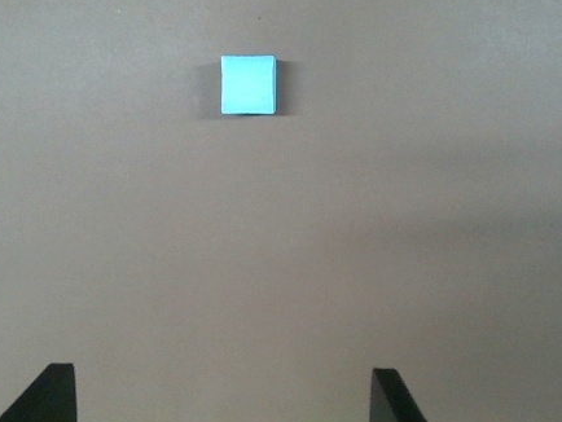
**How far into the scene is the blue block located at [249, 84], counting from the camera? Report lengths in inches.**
21.4in

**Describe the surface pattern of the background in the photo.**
It is a mostly plain, grey-brown surface with a fine grain and some soft, darker shading.

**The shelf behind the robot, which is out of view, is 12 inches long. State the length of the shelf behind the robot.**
12 inches

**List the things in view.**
A light blue block, two dark gripper fingers and a grey-brown surface.

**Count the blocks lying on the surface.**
One

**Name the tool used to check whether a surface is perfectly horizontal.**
A spirit level

